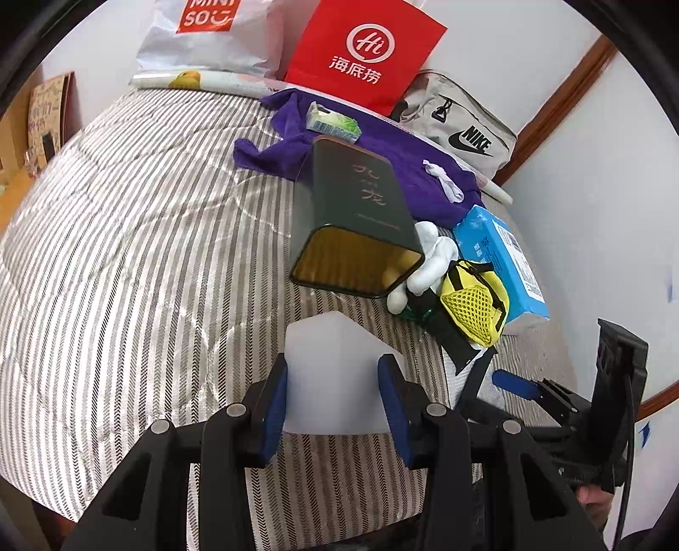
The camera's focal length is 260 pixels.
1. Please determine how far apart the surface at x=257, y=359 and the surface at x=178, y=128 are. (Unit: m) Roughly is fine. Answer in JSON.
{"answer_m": 0.28}
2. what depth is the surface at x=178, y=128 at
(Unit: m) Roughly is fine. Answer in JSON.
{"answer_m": 0.22}
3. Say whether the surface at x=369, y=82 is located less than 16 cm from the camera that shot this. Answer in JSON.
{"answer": false}
